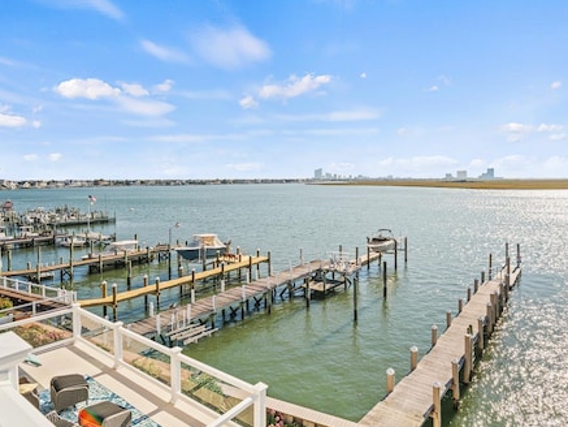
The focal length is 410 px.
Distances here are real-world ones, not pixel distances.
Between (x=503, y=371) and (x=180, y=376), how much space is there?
1486 cm

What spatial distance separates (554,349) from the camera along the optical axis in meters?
18.6

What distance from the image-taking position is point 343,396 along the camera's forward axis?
50.7 ft

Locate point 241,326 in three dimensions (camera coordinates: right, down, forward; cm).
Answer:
(-235, 634, 2366)

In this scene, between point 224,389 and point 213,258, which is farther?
point 213,258

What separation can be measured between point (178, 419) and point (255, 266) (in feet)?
102

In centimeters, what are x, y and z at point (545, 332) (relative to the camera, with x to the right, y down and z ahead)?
(1368, 622, 2060)

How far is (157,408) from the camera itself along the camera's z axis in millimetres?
7524

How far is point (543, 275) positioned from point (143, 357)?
33.5m

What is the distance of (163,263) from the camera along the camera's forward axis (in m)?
41.7

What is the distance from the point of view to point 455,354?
16464 millimetres

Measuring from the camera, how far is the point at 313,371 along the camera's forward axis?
1765cm

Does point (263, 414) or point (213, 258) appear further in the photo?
point (213, 258)

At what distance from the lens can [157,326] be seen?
19.8 meters

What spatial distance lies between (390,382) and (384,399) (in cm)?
120

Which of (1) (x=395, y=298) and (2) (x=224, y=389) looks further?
(1) (x=395, y=298)

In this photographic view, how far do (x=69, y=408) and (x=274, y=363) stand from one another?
11880 millimetres

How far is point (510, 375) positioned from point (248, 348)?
11743 mm

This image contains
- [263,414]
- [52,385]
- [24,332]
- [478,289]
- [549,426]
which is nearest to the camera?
[263,414]

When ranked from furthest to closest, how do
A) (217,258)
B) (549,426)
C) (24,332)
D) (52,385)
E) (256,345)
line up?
(217,258) > (256,345) > (549,426) > (24,332) > (52,385)

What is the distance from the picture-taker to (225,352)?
20179mm

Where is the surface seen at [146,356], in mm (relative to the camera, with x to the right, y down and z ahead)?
(-2775, 2888, 8708)

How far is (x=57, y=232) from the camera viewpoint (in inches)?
2448
